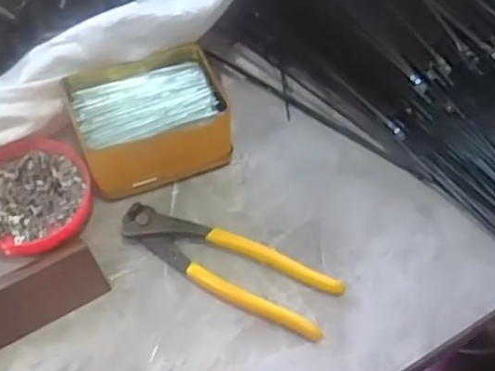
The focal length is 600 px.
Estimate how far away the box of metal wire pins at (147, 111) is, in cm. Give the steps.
Endpoints: (78, 141), (226, 95)
True span ≈ 12.0 cm
Apparent span = √((226 − 78)² + (141 − 95)²) = 155 px
Depth = focal length × true span ÷ apparent span = 600 × 12.0 ÷ 155 = 46.5 cm
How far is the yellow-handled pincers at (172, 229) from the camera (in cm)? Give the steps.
Endpoints: (138, 203), (339, 295)
True span ≈ 15.9 cm
Apparent span = √((339 − 138)² + (295 − 203)²) = 221 px
Depth = focal length × true span ÷ apparent span = 600 × 15.9 ÷ 221 = 43.2 cm
